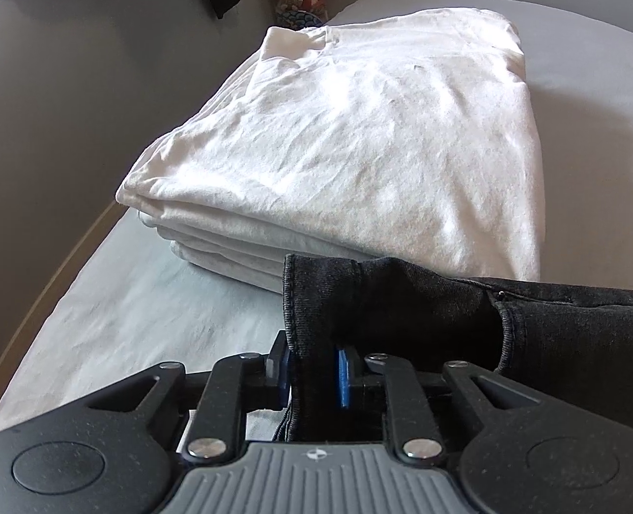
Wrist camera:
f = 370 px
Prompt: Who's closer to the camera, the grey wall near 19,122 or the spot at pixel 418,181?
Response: spot at pixel 418,181

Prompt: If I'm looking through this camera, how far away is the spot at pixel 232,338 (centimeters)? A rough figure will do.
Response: 23

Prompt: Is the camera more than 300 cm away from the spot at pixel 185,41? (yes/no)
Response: No.

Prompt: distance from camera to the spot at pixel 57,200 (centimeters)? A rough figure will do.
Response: 91

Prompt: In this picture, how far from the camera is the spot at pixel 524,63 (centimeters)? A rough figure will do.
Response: 26

